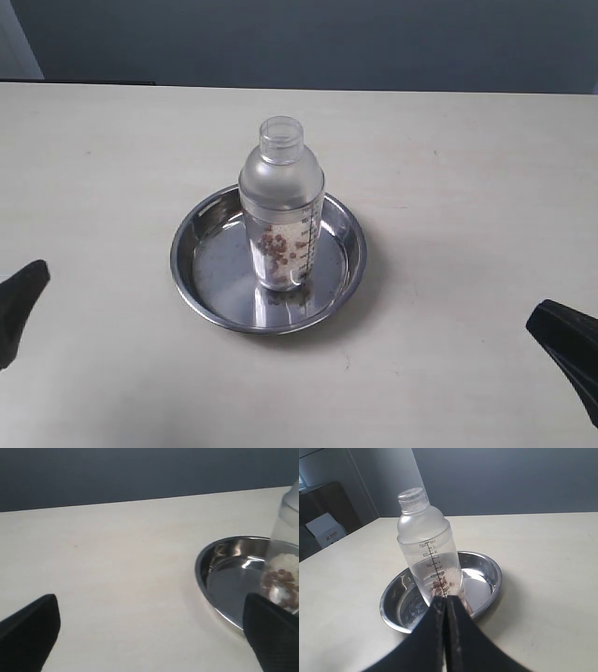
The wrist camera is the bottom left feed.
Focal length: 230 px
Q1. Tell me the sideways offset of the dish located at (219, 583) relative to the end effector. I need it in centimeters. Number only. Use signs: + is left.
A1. -11.4

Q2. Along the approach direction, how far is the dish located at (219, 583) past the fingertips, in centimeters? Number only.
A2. 23.0

